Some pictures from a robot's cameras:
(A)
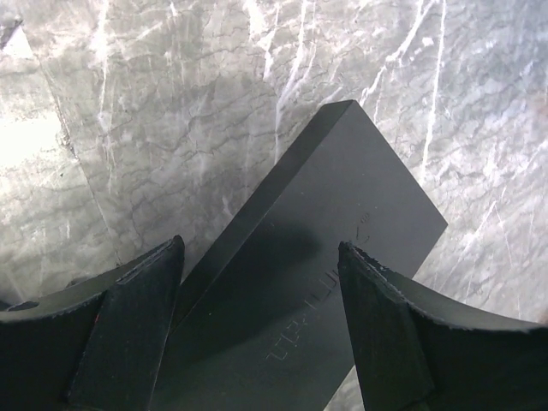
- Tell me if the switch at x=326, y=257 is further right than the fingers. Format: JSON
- {"result": true}
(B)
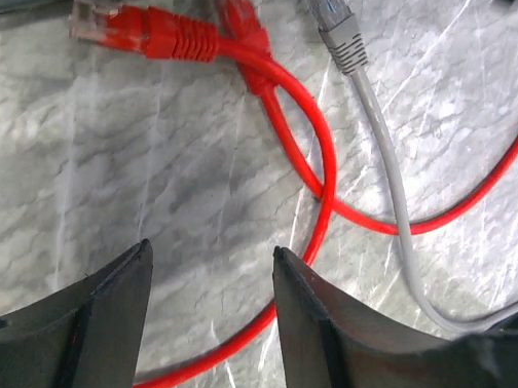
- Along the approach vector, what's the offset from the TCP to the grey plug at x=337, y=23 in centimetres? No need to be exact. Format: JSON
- {"result_cm": 8}
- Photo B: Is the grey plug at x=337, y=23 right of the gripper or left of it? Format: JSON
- {"result": "right"}
